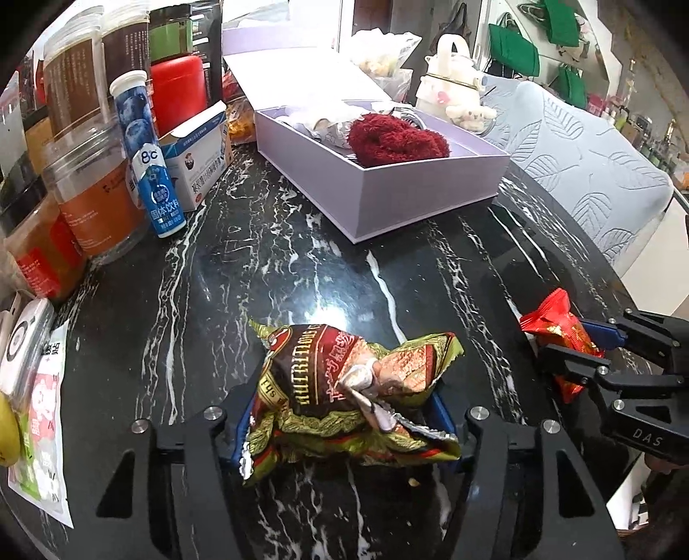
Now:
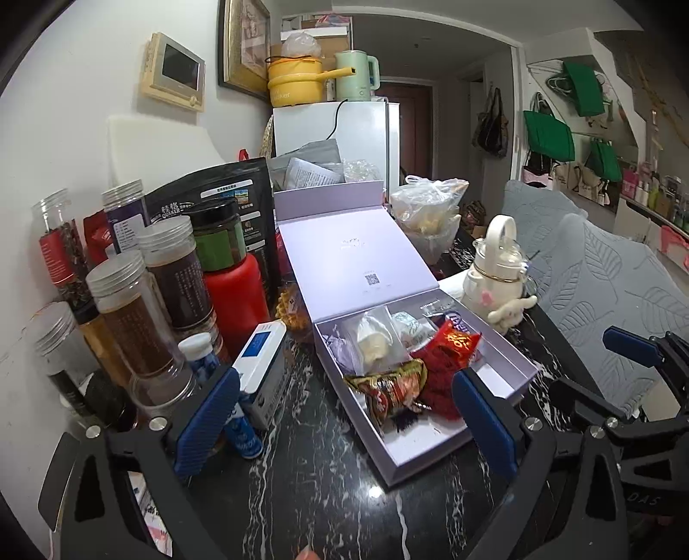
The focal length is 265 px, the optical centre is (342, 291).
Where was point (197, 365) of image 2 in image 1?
[123, 98]
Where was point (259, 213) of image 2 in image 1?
[207, 40]
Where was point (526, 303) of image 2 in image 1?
[486, 111]
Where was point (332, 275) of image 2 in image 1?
[277, 81]
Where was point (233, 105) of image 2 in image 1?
out of view
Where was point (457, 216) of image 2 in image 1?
[409, 71]
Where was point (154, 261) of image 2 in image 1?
[108, 27]
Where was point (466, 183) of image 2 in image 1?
[419, 38]
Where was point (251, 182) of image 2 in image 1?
[203, 16]
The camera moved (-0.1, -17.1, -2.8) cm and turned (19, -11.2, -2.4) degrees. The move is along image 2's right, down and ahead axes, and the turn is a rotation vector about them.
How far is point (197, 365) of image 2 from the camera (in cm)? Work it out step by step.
Same point in image 1: (123, 98)
Lens distortion: too large to triangulate
Depth ≈ 20.3 cm
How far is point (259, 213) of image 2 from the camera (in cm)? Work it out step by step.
Same point in image 1: (207, 40)
Lens distortion: too large to triangulate
Depth ≈ 39.7 cm
